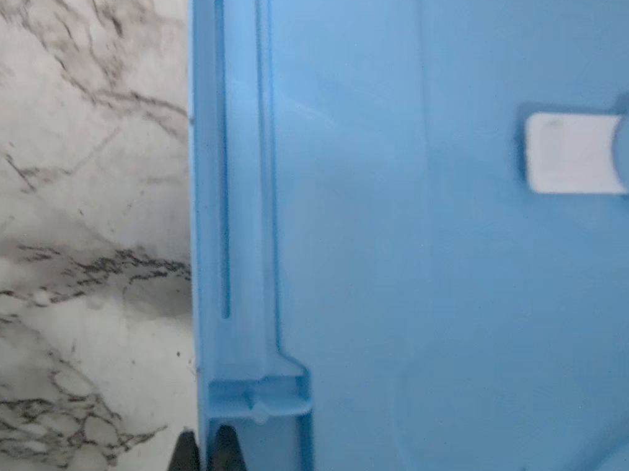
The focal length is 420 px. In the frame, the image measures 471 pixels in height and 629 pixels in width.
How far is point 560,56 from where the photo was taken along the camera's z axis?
5.81 inches

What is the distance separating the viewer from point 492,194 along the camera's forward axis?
13.8 cm

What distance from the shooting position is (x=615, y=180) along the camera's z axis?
0.151m

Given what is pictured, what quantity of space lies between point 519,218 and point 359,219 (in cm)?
4.7

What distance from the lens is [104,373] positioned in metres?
0.132

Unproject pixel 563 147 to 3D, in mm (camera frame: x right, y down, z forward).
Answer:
(69, -25, 146)

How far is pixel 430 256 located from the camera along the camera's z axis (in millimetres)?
131

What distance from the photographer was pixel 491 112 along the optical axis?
0.457 feet

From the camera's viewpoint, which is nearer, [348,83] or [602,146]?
[348,83]

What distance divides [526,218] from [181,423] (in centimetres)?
12.3

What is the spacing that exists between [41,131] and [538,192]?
161 mm

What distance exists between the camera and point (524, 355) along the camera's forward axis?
5.49 inches

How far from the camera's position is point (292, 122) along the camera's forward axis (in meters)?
0.121

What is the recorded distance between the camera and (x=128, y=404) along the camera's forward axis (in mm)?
134

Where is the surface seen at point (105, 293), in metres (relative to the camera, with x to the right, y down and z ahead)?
(-0.073, 0.019, 0.132)

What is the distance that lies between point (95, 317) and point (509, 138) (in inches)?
5.55

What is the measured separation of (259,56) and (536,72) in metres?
0.083

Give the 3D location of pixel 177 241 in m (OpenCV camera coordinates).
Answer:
(-0.048, 0.002, 0.139)

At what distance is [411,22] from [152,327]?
0.398 feet
